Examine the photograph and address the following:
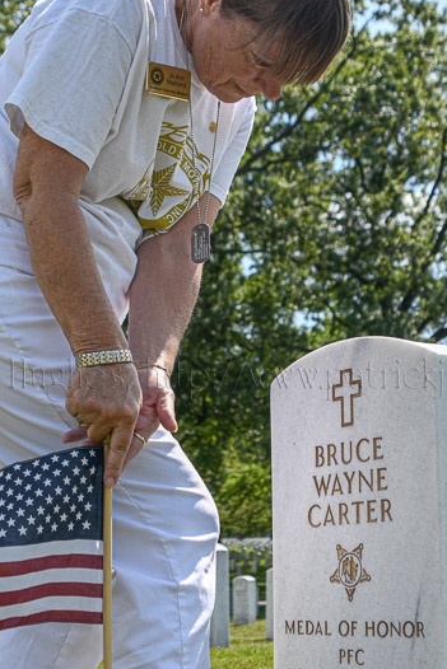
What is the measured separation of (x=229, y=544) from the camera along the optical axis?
105ft

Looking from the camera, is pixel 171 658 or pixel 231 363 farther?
pixel 231 363

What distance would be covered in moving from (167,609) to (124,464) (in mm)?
358

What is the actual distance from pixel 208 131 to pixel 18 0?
55.0ft

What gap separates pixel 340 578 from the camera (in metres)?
3.07

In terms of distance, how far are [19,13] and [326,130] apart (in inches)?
232

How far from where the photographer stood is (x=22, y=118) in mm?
2502

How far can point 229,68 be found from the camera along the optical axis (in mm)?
2622

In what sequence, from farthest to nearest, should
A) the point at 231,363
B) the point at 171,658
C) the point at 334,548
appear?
the point at 231,363 → the point at 334,548 → the point at 171,658

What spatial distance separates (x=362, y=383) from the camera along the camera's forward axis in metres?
3.11

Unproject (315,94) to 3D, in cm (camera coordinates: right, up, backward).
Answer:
(170, 444, -1930)

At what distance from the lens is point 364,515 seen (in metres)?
3.03

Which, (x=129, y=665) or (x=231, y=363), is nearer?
(x=129, y=665)

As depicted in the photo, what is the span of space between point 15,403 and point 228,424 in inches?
630

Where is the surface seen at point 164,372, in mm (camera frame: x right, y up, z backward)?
(-154, -99, -2700)

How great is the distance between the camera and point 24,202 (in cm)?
247

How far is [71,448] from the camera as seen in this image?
98.4 inches

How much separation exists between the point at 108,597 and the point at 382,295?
1837cm

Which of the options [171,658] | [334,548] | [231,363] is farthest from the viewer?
[231,363]

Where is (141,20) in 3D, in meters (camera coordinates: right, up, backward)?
(-0.20, 0.75, -2.50)

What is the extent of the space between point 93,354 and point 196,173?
72 centimetres

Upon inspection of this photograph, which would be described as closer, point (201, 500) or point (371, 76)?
point (201, 500)

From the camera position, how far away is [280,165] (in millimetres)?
19206
